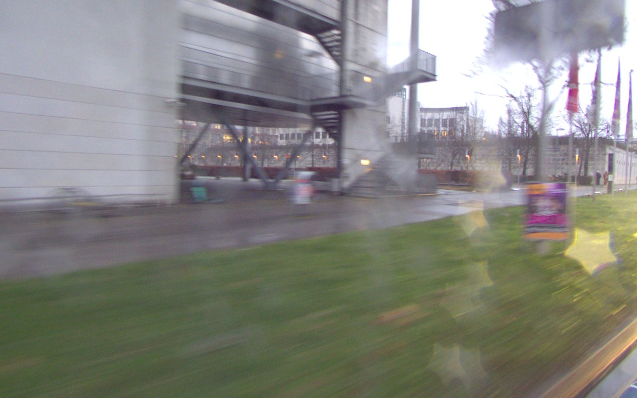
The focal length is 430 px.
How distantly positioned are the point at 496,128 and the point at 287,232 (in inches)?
1991

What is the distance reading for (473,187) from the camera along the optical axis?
2896cm

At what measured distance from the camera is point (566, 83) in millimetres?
14231

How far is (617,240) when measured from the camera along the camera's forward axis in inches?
326

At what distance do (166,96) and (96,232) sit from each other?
21.4ft

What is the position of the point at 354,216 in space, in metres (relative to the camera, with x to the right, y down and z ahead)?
(1.01, 0.47, 12.17)

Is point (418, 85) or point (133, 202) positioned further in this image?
point (418, 85)

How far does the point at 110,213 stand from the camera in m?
11.0

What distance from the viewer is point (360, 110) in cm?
2138

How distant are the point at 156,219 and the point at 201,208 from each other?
270 centimetres

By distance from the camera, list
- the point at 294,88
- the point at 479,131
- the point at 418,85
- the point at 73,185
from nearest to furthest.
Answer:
the point at 73,185 → the point at 294,88 → the point at 418,85 → the point at 479,131

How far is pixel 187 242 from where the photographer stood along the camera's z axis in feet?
25.3

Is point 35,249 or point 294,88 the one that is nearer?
point 35,249

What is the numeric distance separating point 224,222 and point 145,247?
3.15 m

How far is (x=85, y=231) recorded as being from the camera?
849cm

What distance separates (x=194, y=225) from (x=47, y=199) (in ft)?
15.5

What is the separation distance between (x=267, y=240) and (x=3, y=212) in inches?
293

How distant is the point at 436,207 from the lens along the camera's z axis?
15.8m

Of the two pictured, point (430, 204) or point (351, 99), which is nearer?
point (430, 204)

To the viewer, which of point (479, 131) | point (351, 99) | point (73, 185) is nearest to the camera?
point (73, 185)

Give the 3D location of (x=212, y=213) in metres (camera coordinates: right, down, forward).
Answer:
(-2.94, 0.39, 11.80)

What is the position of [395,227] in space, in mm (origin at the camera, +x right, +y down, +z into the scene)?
(1654, 590, 9281)

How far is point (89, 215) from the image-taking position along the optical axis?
1054cm
